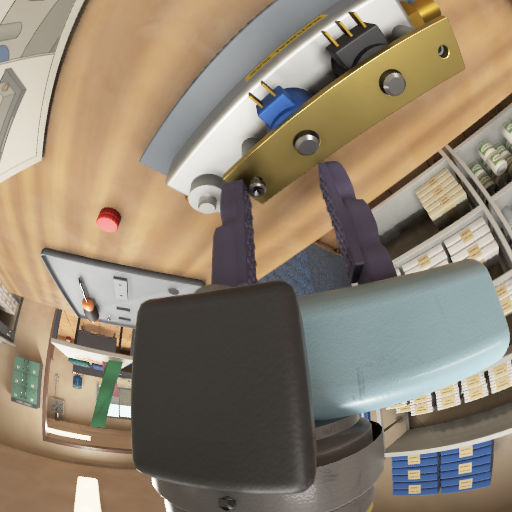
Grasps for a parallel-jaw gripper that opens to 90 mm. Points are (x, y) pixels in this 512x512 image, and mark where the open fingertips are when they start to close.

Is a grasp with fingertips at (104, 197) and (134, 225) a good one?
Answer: No

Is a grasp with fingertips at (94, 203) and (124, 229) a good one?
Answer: Yes

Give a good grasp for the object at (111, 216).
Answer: [[90, 209], [128, 224]]

